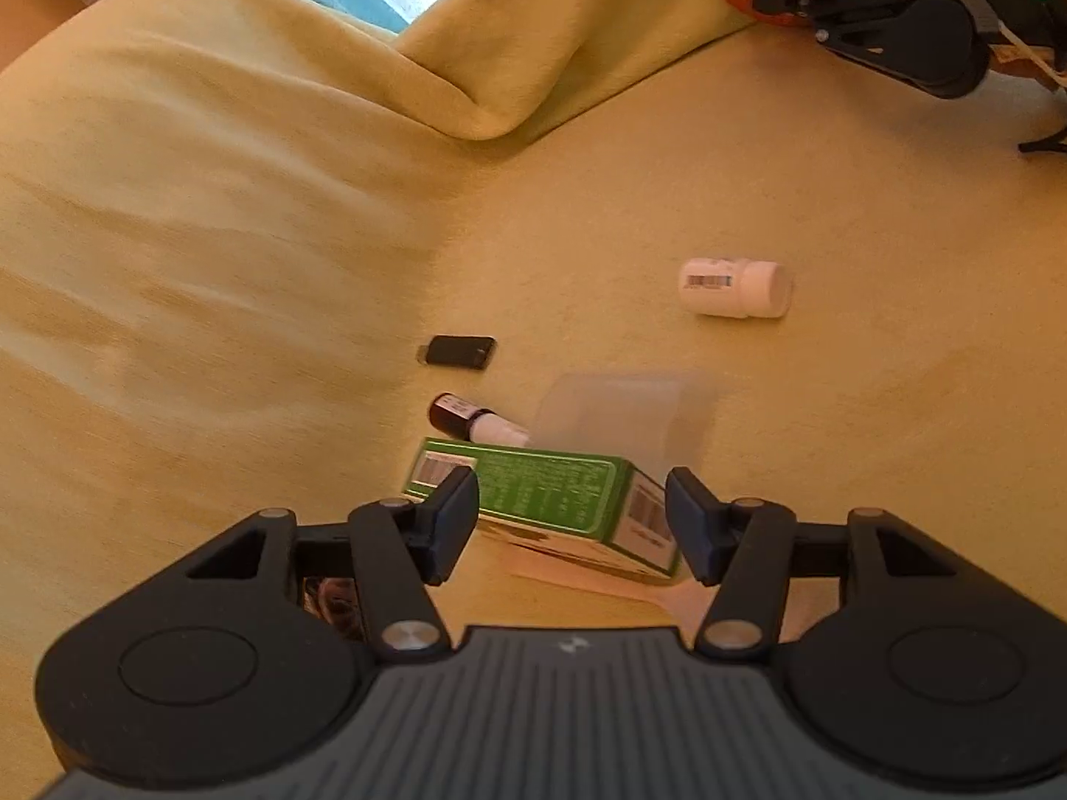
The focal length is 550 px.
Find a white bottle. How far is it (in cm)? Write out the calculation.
Pixel: (735, 287)
Edges: (677, 288), (792, 290)
Size in the image = √((792 - 677)² + (290 - 288)²) = 115 px
True size ≈ 5.2 cm
Depth = focal length · true size / size in the image = 550 · 5.2 / 115 = 24.9 cm
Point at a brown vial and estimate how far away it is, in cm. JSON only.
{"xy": [470, 417], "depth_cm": 28.5}
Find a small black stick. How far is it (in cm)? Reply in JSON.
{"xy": [461, 351], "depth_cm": 35.6}
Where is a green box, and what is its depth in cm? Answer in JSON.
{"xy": [543, 503], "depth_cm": 18.1}
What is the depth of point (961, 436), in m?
0.154
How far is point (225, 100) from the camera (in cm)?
31.1
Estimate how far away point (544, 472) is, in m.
0.188
